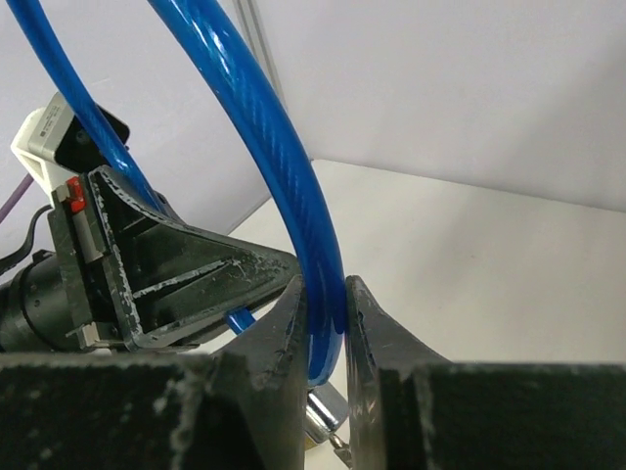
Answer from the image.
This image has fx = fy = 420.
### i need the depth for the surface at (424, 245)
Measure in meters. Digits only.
0.692

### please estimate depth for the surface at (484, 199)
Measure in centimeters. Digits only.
74.6

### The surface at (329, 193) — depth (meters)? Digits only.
0.878

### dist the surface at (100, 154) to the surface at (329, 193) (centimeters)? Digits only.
64.5

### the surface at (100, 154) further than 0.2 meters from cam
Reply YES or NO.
YES

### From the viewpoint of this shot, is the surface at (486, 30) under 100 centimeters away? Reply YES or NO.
YES

